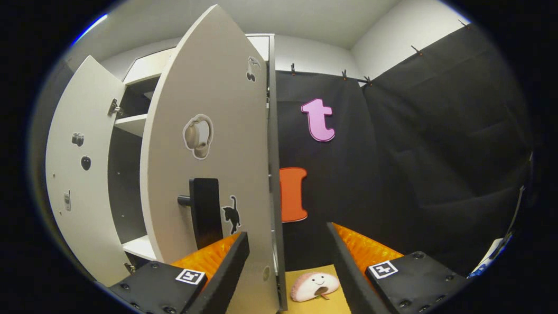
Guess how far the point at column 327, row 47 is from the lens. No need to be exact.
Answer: Close to 153 centimeters.
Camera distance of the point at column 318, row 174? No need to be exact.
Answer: About 86 centimeters.
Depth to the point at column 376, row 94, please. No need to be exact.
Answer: Depth: 94 centimeters.
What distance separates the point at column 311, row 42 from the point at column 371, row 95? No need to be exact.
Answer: Just about 120 centimeters.
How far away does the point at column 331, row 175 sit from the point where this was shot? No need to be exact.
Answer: 86 centimeters.
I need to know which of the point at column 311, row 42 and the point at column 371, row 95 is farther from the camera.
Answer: the point at column 311, row 42
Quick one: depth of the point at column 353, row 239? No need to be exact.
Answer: Estimated at 11 centimeters.
